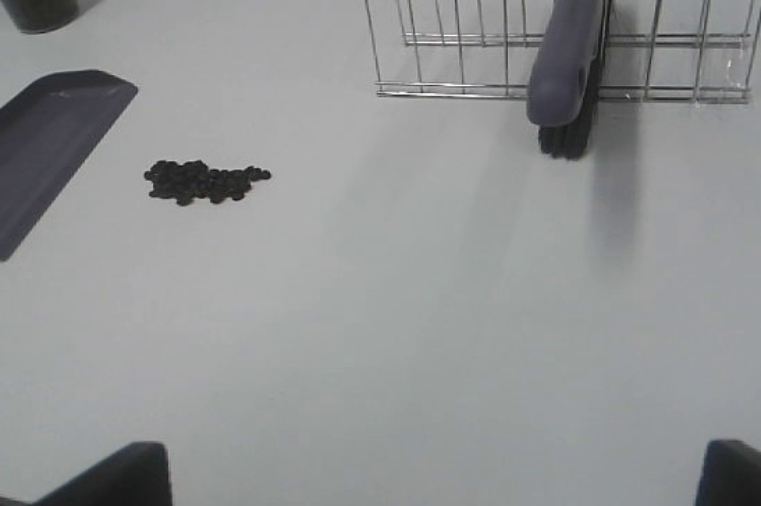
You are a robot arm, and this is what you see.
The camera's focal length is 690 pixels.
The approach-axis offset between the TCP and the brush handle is 289 millimeters.
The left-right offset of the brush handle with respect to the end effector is 76 millimeters right.
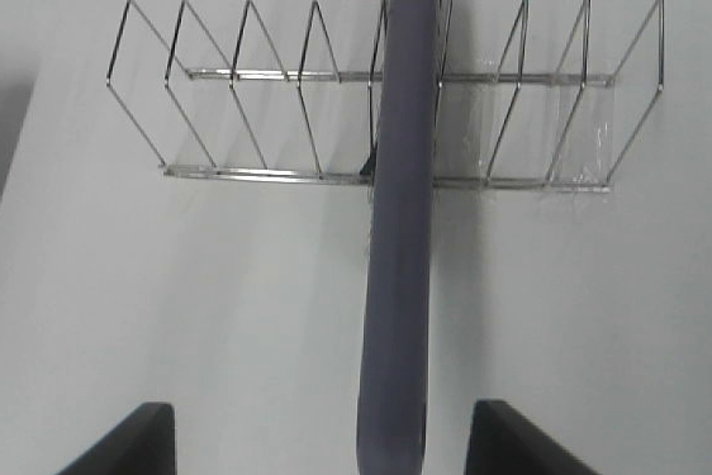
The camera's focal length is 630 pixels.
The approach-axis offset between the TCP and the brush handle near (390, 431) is 113 millimeters.
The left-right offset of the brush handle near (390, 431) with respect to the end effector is 31 millimeters right.
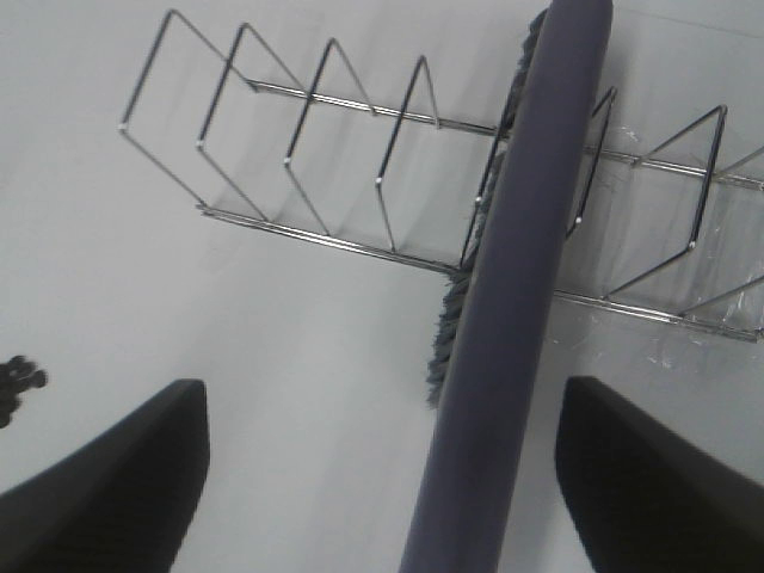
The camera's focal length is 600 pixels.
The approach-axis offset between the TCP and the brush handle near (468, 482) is 46 millimeters.
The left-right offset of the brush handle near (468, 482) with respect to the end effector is 27 millimeters right.
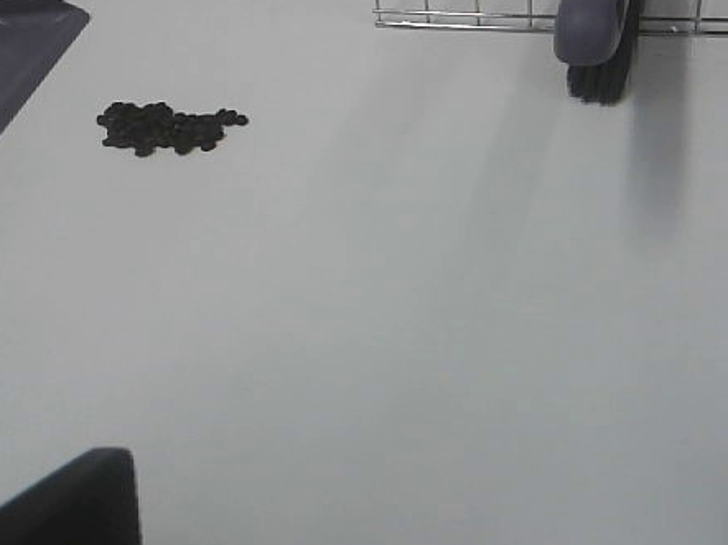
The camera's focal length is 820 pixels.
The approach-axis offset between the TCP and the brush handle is 267 millimeters.
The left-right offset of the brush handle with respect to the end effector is 71 millimeters right.
